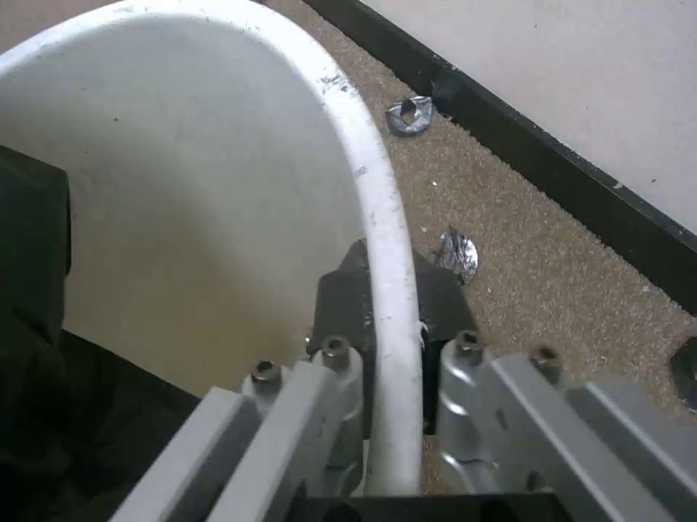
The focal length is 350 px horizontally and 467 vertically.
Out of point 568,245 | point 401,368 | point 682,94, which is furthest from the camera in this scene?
point 568,245

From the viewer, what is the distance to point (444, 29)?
40.4cm

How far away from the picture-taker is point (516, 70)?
35.5 centimetres

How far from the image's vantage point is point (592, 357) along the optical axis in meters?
0.319

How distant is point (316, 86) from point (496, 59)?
1.024 ft

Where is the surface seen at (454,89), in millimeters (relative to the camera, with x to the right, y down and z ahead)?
(130, -158, 430)

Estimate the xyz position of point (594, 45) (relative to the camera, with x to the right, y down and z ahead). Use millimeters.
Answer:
(200, -132, 282)

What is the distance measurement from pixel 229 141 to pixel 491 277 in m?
0.291

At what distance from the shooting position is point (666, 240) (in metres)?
0.299

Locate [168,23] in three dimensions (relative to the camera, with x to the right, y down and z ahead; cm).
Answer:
(-8.1, -8.0, 15.5)

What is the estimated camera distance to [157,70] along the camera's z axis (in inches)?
6.71

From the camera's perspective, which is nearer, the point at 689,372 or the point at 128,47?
the point at 128,47

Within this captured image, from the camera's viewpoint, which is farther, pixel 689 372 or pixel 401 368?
pixel 689 372

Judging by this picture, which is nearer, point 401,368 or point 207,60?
point 401,368

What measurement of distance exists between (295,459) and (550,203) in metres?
0.402

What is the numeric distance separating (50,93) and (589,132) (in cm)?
40.4

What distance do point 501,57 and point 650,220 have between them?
0.180m

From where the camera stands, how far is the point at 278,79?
0.149 meters

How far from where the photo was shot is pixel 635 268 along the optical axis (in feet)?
1.087

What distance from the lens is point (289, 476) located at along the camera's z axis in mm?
64

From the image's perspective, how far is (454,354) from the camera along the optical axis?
0.093m

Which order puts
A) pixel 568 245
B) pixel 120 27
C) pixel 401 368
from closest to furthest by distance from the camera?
pixel 401 368
pixel 120 27
pixel 568 245

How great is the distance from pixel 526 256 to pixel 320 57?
0.317 m
